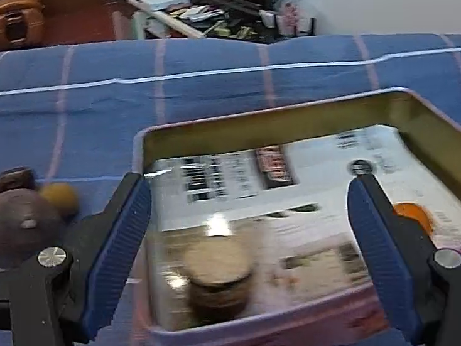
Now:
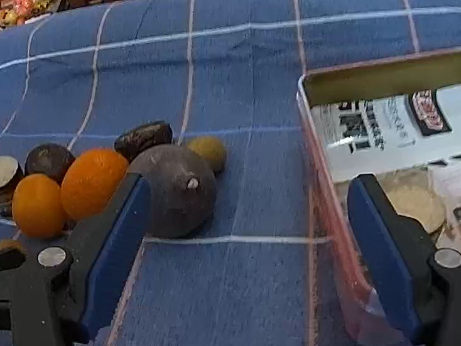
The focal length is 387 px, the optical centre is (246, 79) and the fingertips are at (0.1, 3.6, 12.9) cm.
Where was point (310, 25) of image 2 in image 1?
[170, 81]
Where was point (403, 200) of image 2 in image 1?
[211, 250]
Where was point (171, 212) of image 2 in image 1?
[18, 247]
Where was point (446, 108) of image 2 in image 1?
[296, 160]
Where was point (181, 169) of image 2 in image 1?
[25, 211]
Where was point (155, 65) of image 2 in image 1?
[33, 114]
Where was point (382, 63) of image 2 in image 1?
[227, 118]
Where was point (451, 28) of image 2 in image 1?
[310, 82]
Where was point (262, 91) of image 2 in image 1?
[123, 142]
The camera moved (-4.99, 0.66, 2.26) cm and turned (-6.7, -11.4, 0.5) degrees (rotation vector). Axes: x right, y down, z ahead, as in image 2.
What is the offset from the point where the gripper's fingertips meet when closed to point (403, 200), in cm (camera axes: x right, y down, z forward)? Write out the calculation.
In image 1: (211, 250)
Lens distortion: too large to triangulate
Depth by eye ≈ 15.4 cm
Right of the camera ≈ 6.9 cm
Down from the camera ≈ 5.3 cm
From the fingertips = (right, down, depth) - fingertips = (6.9, 5.3, 15.4) - (0.1, 3.6, 12.9) = (6.8, 1.7, 2.5) cm
Between the fingers? no
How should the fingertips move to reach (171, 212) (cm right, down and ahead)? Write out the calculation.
In image 1: (18, 247)
Lens distortion: too large to triangulate
Depth by eye ≈ 17.6 cm
Right of the camera ≈ -3.6 cm
Down from the camera ≈ 6.4 cm
From the fingertips = (right, down, depth) - fingertips = (-3.6, 6.4, 17.6) - (0.1, 3.6, 12.9) = (-3.7, 2.8, 4.7) cm
Between the fingers? no
